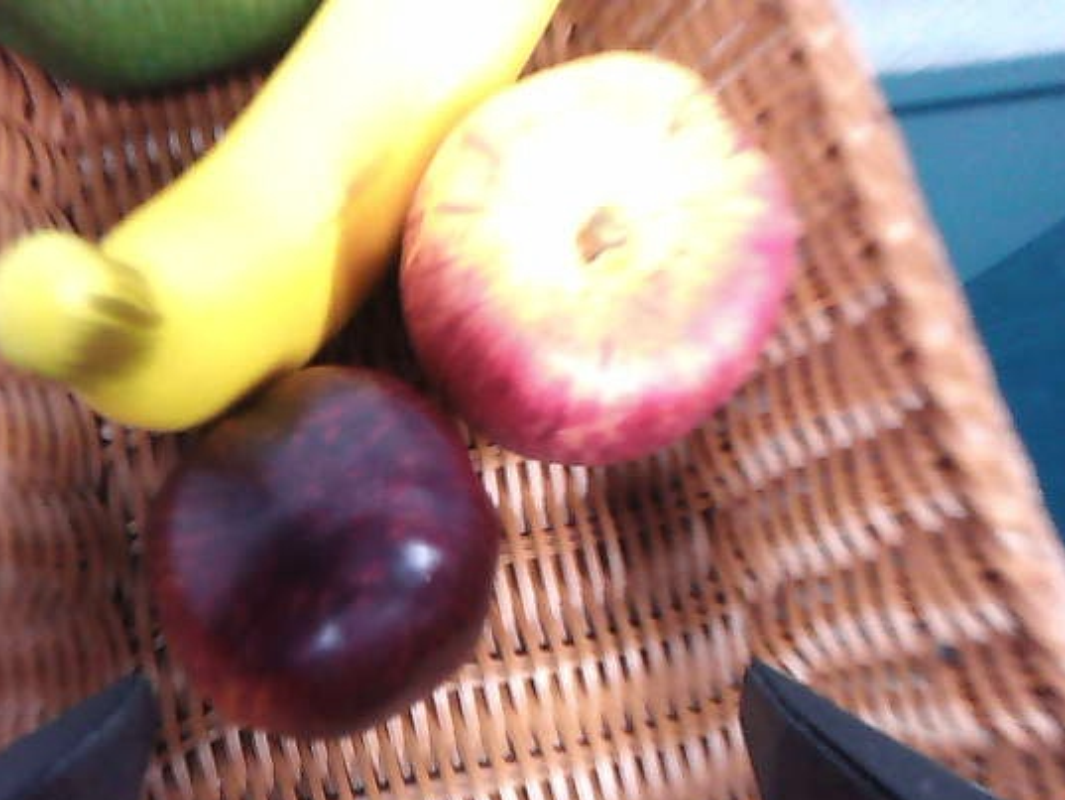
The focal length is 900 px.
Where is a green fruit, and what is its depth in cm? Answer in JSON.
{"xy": [129, 30], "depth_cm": 17.9}
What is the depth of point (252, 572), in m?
0.132
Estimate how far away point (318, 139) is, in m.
0.162
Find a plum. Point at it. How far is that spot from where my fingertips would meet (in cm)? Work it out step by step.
Where the fingertips would meet: pixel (458, 694), depth ~ 12.3 cm
Plum: pixel (322, 546), depth ~ 13.2 cm
Forward = object depth - fingertip depth = 13.2 - 12.3 = 0.9 cm
Right of the fingertips ~ -2.0 cm
Down from the fingertips ~ -2.0 cm
Total distance = sqrt(forward**2 + right**2 + down**2) = sqrt(0.9**2 + (-2.0)**2 + (-2.0)**2) = 3.0 cm
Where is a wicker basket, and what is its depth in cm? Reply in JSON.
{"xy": [655, 658], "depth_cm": 19.7}
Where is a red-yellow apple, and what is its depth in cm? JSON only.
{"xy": [595, 247], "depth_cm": 14.8}
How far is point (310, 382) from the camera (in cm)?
14.9
